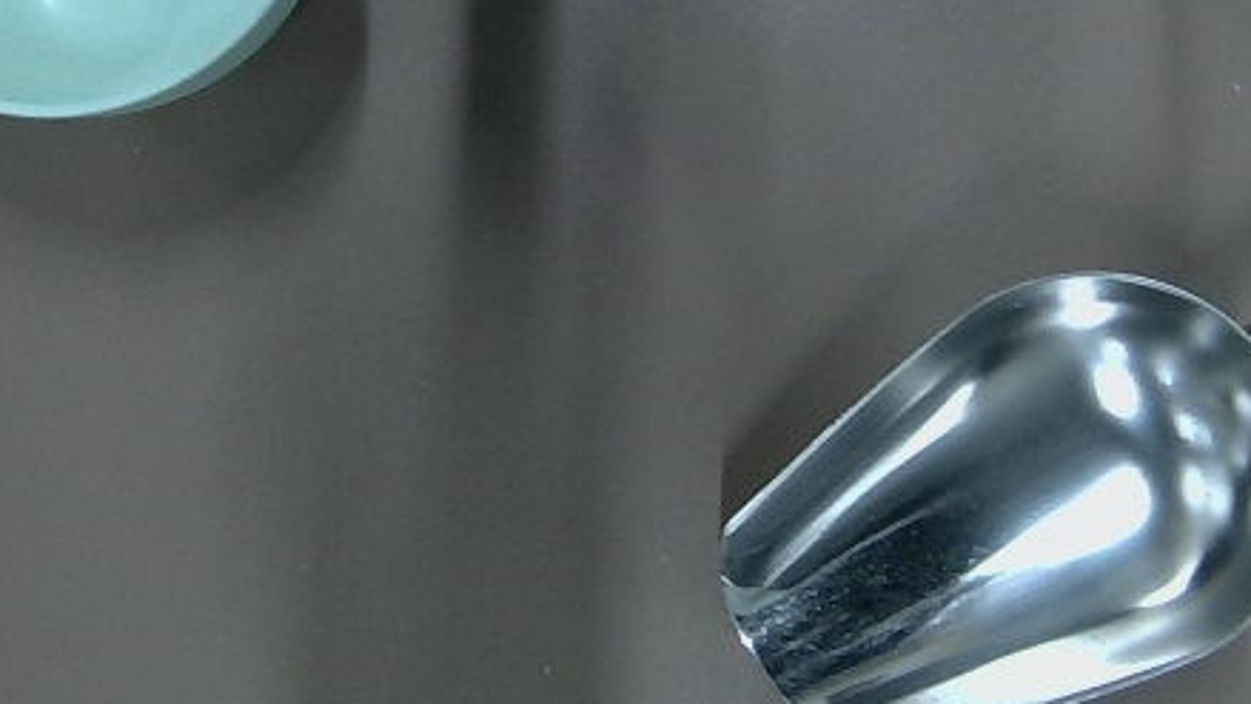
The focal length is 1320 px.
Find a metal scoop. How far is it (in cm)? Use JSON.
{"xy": [1027, 511], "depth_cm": 33.5}
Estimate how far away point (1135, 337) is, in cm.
32.8
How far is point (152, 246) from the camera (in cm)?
37.6
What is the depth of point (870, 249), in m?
0.364
